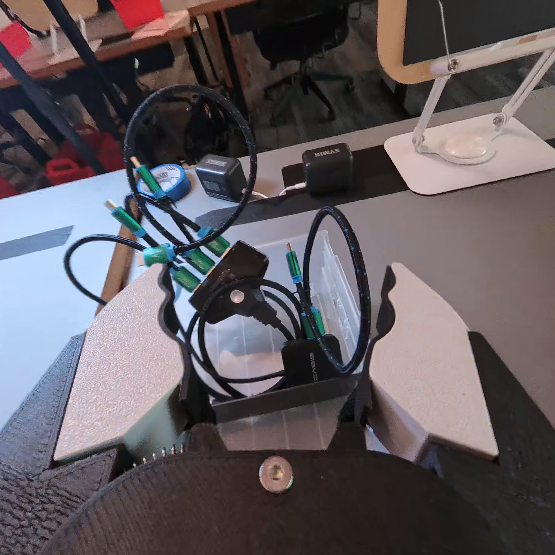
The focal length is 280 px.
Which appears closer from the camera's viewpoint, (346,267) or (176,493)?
(176,493)

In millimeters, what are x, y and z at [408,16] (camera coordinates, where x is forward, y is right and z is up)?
(302, 141, 279)

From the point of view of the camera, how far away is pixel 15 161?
233.4cm

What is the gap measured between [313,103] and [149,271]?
2.34m

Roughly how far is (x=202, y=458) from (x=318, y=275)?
0.31 m

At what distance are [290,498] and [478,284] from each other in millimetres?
380

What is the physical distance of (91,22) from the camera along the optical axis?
1552 mm

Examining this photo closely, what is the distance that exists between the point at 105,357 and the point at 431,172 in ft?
1.69

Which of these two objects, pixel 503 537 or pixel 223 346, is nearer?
pixel 503 537

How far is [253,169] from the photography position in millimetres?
257

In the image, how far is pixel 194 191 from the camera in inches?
21.42

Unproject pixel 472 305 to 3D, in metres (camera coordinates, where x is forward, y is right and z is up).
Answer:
(0.326, 0.228, -0.032)

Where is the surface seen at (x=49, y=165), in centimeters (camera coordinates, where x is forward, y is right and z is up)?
(161.5, -129.5, 64.0)

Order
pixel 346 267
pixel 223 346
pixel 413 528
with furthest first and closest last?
pixel 346 267 > pixel 223 346 > pixel 413 528

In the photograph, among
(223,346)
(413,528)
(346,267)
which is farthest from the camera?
(346,267)

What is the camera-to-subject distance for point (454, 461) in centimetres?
5.4

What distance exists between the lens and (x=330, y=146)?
44.5cm

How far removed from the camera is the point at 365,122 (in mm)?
1810

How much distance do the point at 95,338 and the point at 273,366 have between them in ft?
0.86

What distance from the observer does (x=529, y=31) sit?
31.5 cm

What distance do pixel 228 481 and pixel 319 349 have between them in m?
0.24

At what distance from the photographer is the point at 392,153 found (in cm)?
49.7
